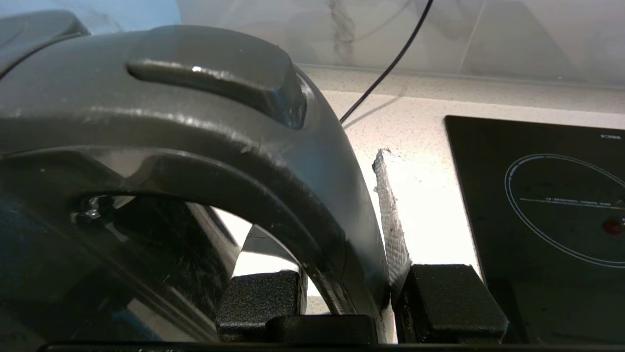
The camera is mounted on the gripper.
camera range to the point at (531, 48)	50.7 cm
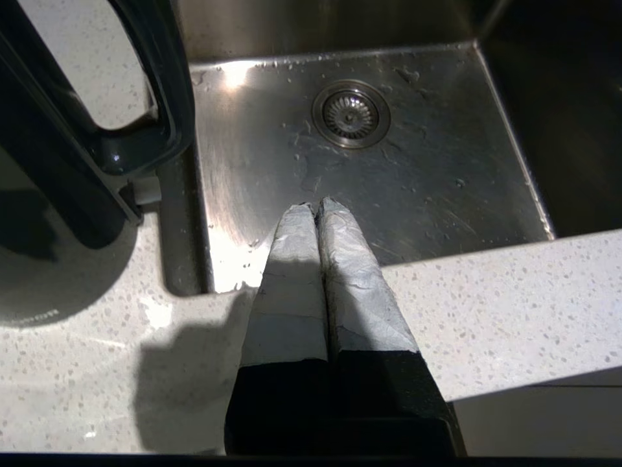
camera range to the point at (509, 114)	66.0 cm
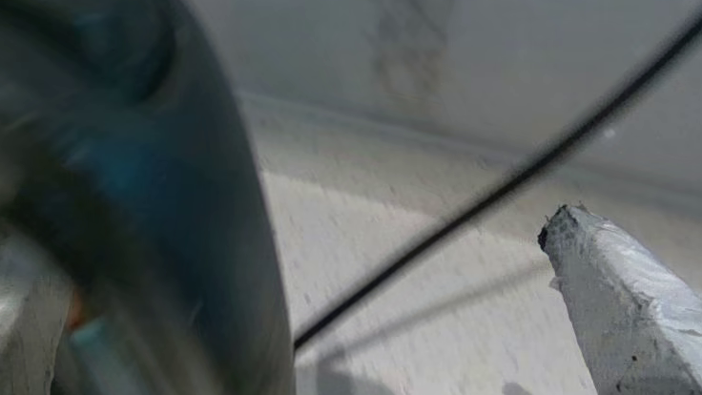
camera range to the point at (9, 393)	8.4 cm
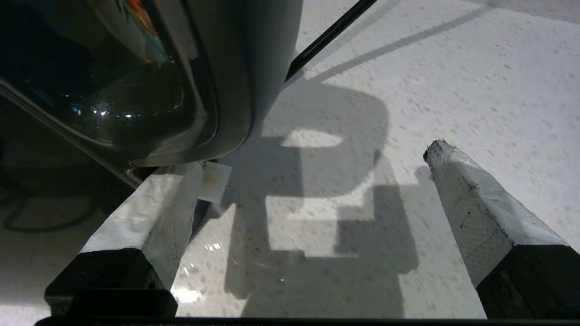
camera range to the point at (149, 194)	9.4 cm
